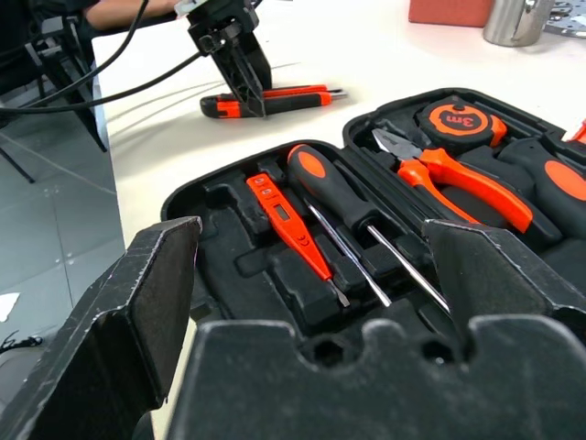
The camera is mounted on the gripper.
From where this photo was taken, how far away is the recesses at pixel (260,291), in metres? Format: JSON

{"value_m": 0.218}

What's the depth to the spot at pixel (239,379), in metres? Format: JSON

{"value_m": 0.044}

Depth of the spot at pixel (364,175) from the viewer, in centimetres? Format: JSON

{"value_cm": 25.2}

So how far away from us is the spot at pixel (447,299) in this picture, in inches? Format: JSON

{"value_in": 3.6}

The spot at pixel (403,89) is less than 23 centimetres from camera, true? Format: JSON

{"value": false}

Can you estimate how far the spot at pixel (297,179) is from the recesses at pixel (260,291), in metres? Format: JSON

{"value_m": 0.087}

